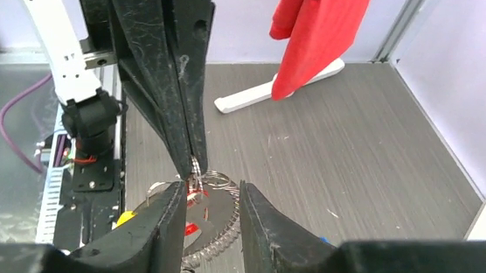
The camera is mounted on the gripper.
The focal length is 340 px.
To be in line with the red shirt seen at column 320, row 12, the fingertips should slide 14.3 centimeters right.
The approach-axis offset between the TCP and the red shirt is 36.2 centimeters.
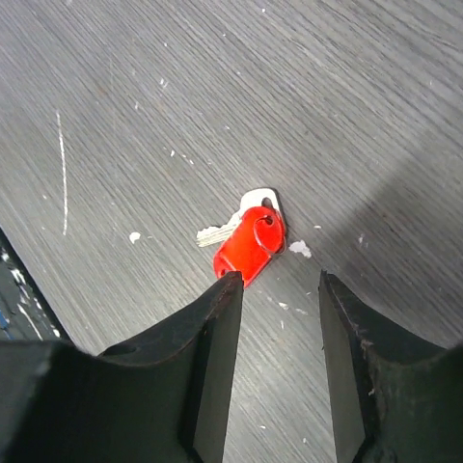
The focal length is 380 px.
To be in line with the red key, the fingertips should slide 0.9 centimeters left.
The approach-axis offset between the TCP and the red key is 1.9 centimeters.
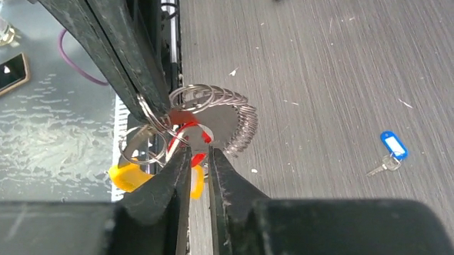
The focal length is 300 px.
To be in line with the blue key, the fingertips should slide 29.6 centimeters right.
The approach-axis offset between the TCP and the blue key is 19.1 centimeters.
